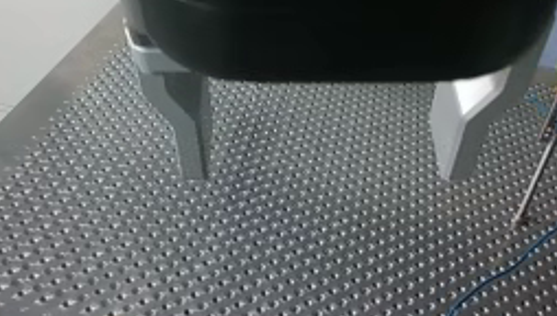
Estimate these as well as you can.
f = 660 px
Question: Judging from the image, how far is the point at (474, 198) from the point at (531, 295)?
A: 83 mm B: 144 mm
Answer: B

Question: At what distance from the camera does the point at (351, 235) appear?
A: 434 mm B: 686 mm
Answer: B

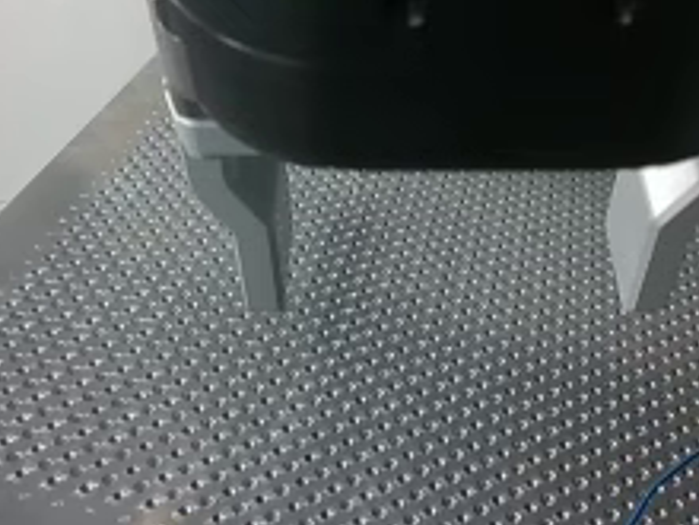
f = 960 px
Question: Judging from the image, how far is the point at (42, 55) from the point at (684, 335)?
A: 1327 mm B: 5027 mm C: 2583 mm
Answer: A

Question: At what distance from the camera does the point at (65, 399) appear?
A: 451 mm B: 638 mm
Answer: B

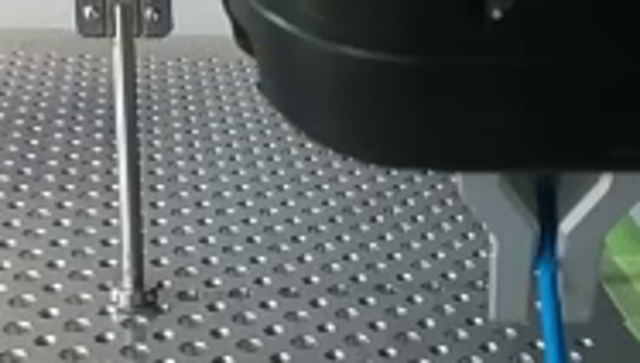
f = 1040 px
Question: Judging from the image, how far is the point at (15, 1) from the post near (128, 128)?
A: 350 mm B: 221 mm C: 871 mm D: 552 mm
Answer: C

Question: At what distance from the camera does the post near (128, 128) appear?
A: 744 mm B: 389 mm
Answer: B

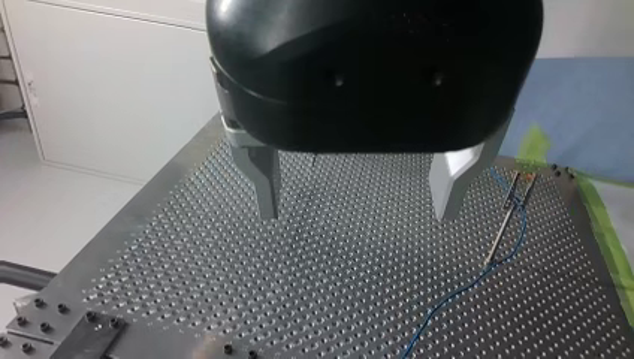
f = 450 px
Question: Judging from the image, how far is the point at (582, 308) from the thin post near (503, 231)?
A: 242 mm B: 155 mm
Answer: B

Question: At what distance from the camera does the thin post near (503, 231) appear?
A: 725 mm B: 182 mm C: 288 mm D: 457 mm
Answer: A

